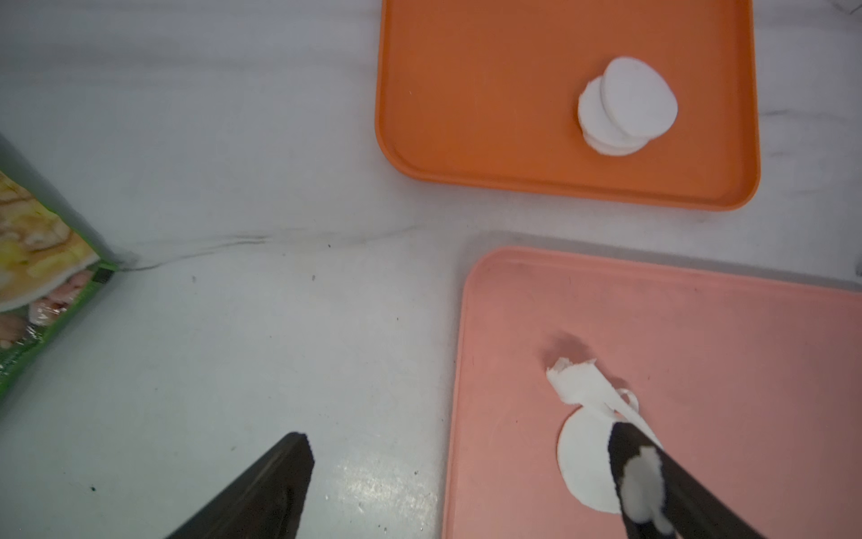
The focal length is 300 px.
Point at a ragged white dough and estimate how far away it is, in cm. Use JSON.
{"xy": [639, 99], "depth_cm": 22.7}
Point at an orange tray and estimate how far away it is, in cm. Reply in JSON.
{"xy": [486, 68], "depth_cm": 23.2}
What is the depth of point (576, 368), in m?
0.208
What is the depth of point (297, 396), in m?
0.196
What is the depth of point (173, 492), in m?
0.183
